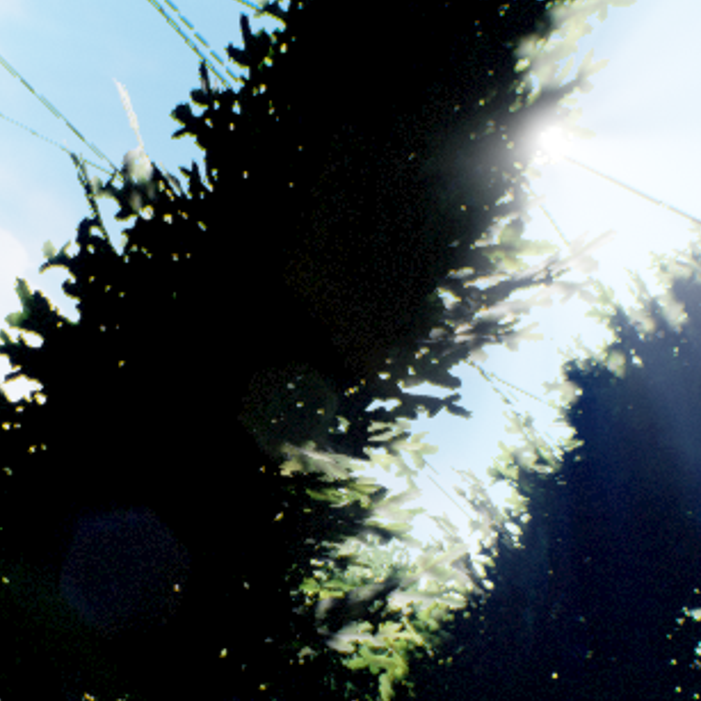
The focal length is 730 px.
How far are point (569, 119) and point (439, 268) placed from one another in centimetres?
228

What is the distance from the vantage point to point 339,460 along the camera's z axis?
584 centimetres

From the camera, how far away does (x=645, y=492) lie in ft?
26.0

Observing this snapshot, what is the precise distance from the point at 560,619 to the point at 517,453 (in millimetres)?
2153

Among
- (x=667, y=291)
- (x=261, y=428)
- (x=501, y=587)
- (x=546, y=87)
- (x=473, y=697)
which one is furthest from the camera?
(x=667, y=291)

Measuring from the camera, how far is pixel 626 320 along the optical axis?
388 inches

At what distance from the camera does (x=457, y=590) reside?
8.39 metres

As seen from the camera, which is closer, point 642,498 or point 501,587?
point 642,498

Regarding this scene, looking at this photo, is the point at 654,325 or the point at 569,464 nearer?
the point at 569,464

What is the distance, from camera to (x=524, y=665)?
7355 mm

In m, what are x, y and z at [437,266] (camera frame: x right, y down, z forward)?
(0.58, -0.56, 5.69)

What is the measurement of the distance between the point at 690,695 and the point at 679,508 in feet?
7.02

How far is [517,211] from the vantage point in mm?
6358

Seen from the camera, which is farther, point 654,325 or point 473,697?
point 654,325

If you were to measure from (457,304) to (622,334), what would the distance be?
14.5 ft

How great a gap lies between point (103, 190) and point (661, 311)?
7.05 metres

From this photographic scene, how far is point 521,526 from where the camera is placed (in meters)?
9.36

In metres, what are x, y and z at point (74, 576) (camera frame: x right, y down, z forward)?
(-1.59, 1.31, 3.90)

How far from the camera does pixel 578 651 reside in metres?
8.68

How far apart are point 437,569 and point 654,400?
5643 millimetres

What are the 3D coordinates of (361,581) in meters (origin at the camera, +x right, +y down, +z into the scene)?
(0.58, 11.63, 35.88)

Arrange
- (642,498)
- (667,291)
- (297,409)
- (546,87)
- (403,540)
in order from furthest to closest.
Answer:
(667,291) → (642,498) → (546,87) → (297,409) → (403,540)

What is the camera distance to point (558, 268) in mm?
6358
